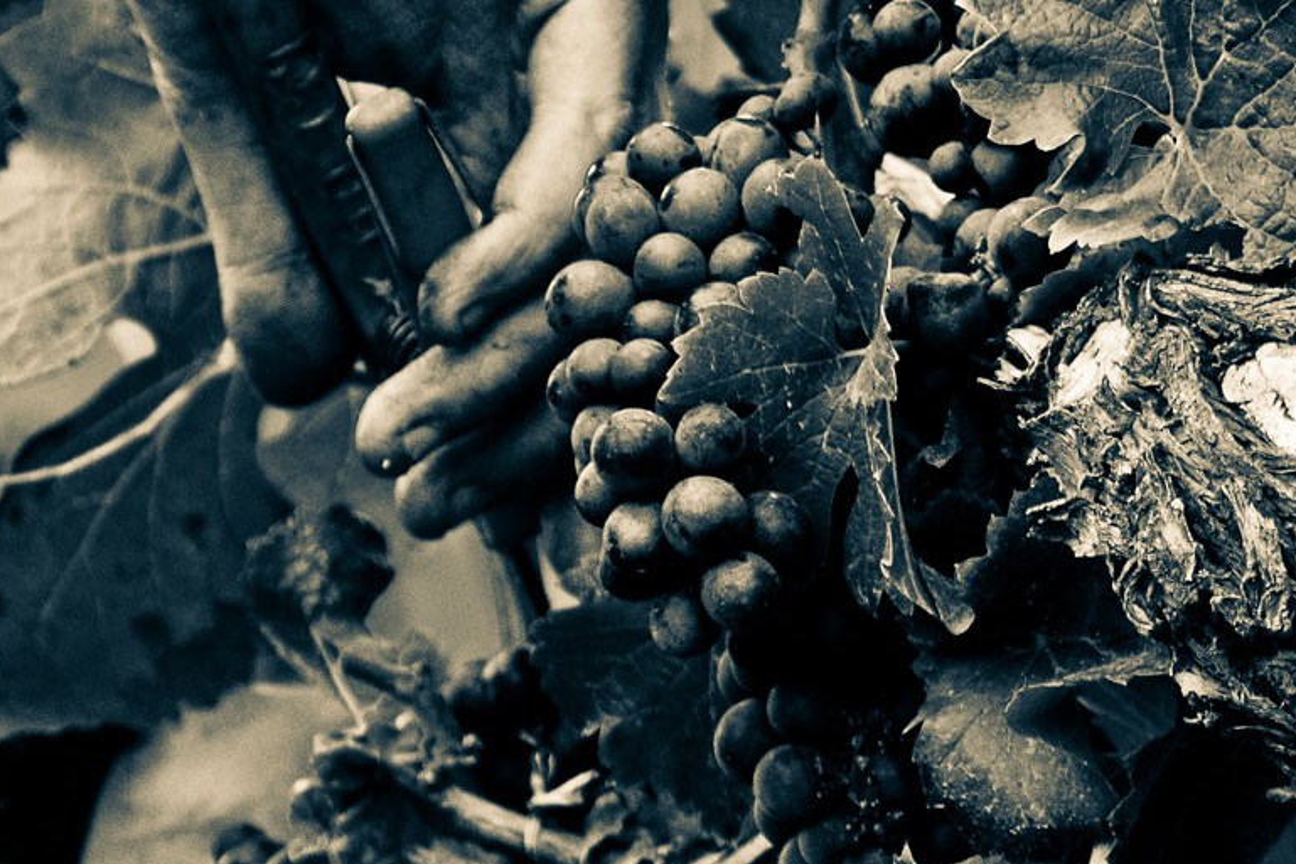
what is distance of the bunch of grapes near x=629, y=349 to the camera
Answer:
About 46.7 centimetres
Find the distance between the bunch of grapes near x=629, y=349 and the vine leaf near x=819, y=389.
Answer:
About 3.5 centimetres
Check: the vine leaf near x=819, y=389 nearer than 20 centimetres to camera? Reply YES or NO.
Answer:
NO
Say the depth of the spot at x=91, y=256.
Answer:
About 66.9 centimetres
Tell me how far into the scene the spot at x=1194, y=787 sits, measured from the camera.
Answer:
About 47.2 centimetres
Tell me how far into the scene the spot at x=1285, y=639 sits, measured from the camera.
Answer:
About 40.2 centimetres
